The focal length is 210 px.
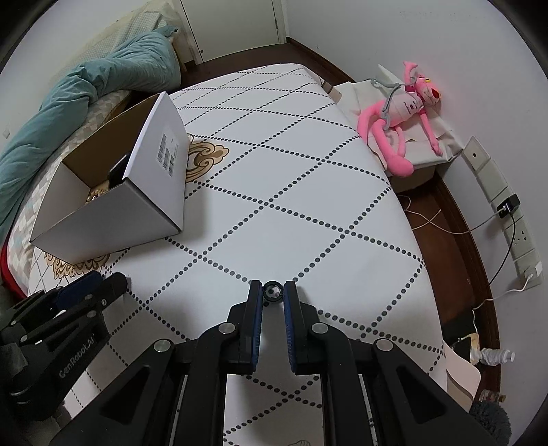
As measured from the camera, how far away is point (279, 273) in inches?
5.40

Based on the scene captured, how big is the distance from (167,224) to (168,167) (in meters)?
0.047

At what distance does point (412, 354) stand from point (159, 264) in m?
0.197

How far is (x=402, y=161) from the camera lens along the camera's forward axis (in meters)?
0.393

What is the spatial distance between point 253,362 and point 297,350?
0.016 metres

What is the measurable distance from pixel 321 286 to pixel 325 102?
20.8 centimetres

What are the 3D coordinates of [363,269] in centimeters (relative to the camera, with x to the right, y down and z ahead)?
(6.0, 2.4, 12.9)

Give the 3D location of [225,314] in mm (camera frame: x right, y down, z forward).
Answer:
(-31, 54, 130)

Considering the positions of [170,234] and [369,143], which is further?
[369,143]

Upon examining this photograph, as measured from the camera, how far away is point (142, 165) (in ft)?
0.369

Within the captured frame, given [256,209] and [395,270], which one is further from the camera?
[256,209]

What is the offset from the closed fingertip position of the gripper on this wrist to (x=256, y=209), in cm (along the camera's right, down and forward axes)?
(-1.3, -5.4, 3.1)

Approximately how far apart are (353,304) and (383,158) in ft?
1.512

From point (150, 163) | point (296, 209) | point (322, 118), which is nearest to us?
point (150, 163)

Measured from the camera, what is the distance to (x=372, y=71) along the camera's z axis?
0.667 metres

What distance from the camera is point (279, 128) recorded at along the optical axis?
198 millimetres

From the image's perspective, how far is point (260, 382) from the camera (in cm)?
10.8

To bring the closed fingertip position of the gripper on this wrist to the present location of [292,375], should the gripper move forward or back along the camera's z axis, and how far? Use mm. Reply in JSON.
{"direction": "back", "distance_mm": 21}

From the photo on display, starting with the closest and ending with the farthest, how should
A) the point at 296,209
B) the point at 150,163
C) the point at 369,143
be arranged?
1. the point at 150,163
2. the point at 296,209
3. the point at 369,143

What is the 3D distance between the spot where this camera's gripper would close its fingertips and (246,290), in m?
0.019

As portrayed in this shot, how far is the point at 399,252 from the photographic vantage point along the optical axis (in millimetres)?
129

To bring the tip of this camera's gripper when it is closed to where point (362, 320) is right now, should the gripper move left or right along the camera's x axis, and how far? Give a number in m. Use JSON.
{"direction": "right", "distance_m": 0.055}

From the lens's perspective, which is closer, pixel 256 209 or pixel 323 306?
pixel 323 306

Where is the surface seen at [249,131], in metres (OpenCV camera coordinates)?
(-0.024, -0.106, 0.203)

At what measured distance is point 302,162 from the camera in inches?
6.85

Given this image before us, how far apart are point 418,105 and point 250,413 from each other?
760mm

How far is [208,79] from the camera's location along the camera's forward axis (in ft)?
4.171
